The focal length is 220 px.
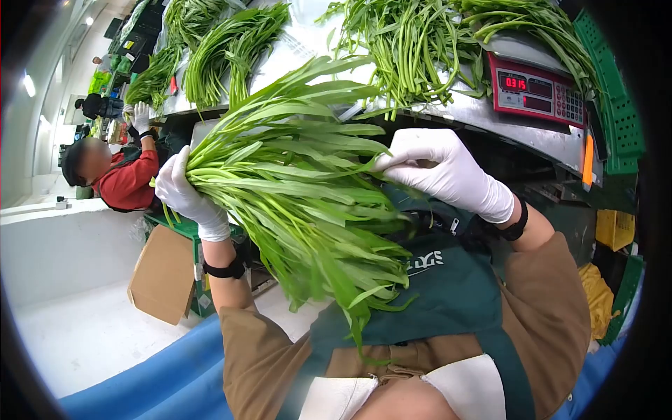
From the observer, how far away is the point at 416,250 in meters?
0.343

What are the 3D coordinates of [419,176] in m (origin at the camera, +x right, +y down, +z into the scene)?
(0.091, -0.030, 0.192)

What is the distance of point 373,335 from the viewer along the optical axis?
219mm

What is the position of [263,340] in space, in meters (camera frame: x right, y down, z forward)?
(-0.088, 0.194, 0.261)

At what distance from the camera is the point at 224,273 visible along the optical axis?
0.332 m

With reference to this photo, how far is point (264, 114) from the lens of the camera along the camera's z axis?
0.564 ft

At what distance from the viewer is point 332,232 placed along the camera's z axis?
0.657 feet

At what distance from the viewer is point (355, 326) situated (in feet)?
0.589

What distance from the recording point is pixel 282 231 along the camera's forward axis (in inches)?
7.69

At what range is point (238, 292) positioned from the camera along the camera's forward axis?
350 millimetres

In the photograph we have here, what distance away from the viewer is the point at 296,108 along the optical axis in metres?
0.177
